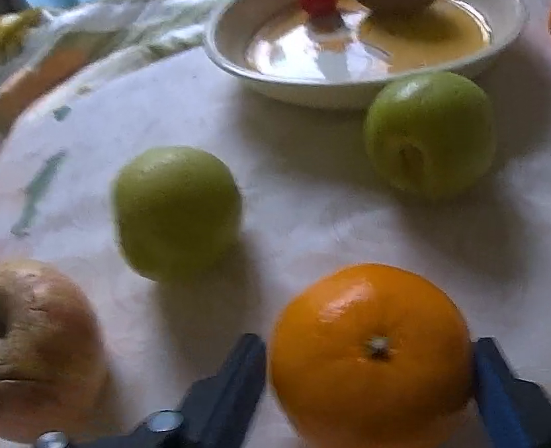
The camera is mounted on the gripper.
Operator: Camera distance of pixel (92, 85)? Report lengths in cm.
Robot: 65
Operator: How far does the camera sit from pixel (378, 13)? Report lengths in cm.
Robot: 26
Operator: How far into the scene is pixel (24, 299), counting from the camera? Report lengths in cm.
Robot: 12
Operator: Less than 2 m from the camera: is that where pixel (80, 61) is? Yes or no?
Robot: Yes.
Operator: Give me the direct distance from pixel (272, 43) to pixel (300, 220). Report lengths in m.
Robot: 0.15
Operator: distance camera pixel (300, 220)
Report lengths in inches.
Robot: 7
